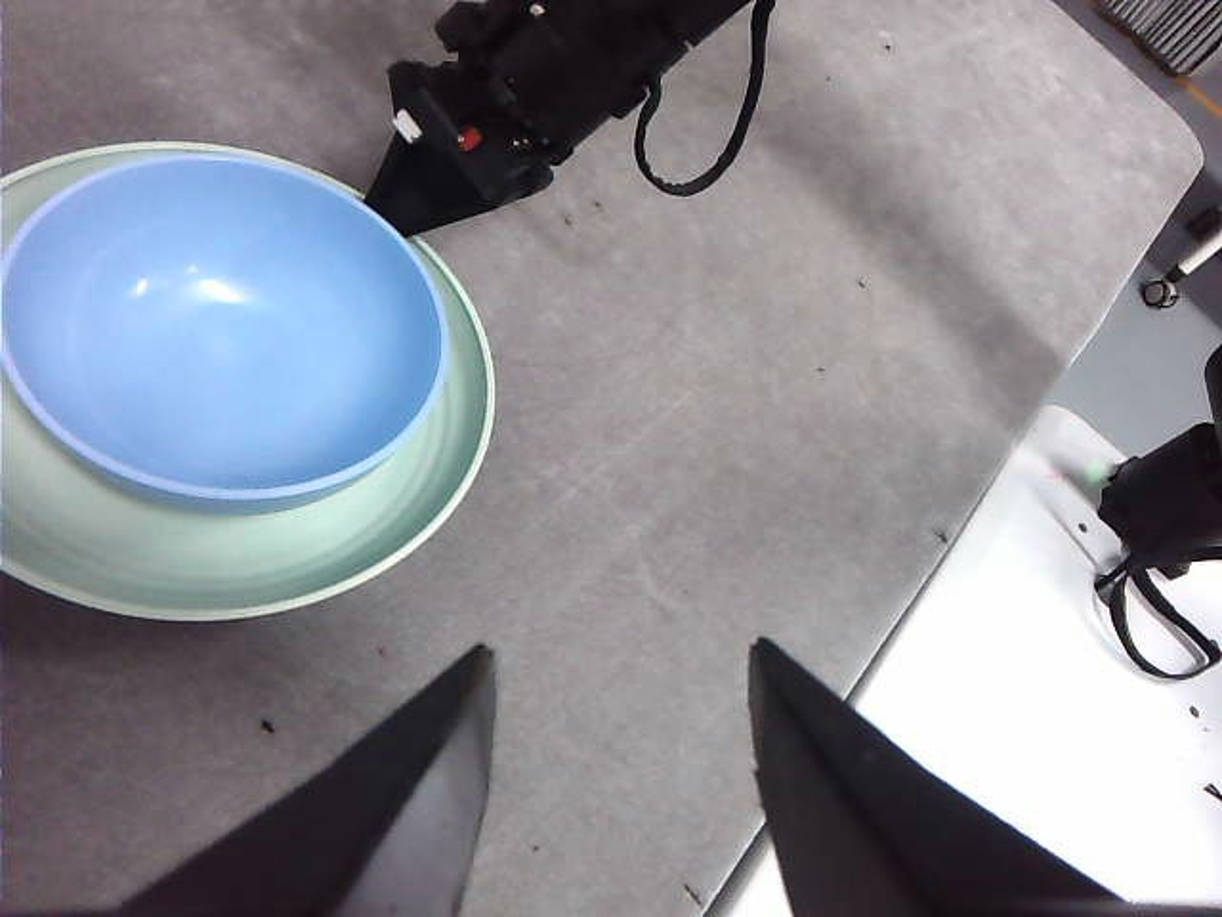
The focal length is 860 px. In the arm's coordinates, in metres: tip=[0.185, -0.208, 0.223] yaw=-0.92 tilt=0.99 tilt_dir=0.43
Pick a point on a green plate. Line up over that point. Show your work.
Green plate: at (96, 545)
Where the gripper would land: (432, 886)
Error right in the image: about -0.117 m
Error up in the image: about 0.085 m
Image right, in the arm's axes = (cos(yaw), sin(yaw)) = (cos(-0.92), sin(-0.92)) = (0.606, -0.796)
Image up, in the arm's axes = (-sin(yaw), cos(yaw)) = (0.796, 0.606)
Move = error right * image right + error up * image up = -0.117 * (0.606, -0.796) + 0.085 * (0.796, 0.606) = (-0.003, 0.145) m
Target = tip + move = (0.185, -0.208) + (-0.003, 0.145) = (0.182, -0.063) m
Length of the move = sqrt((-0.003)^2 + 0.145^2) = 0.145 m
Lined up already (within 0.02 m)? 0.145 >= 0.02, so no
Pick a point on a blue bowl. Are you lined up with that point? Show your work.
Blue bowl: at (226, 333)
Where the gripper would land: (432, 886)
Error right in the image: about -0.102 m
Error up in the image: about 0.175 m
Image right, in the arm's axes = (cos(yaw), sin(yaw)) = (cos(-0.92), sin(-0.92)) = (0.606, -0.796)
Image up, in the arm's axes = (-sin(yaw), cos(yaw)) = (0.796, 0.606)
Move = error right * image right + error up * image up = -0.102 * (0.606, -0.796) + 0.175 * (0.796, 0.606) = (0.077, 0.187) m
Target = tip + move = (0.185, -0.208) + (0.077, 0.187) = (0.262, -0.021) m
Length of the move = sqrt(0.077^2 + 0.187^2) = 0.202 m
Lined up (within 0.02 m)? 0.202 >= 0.02, so no
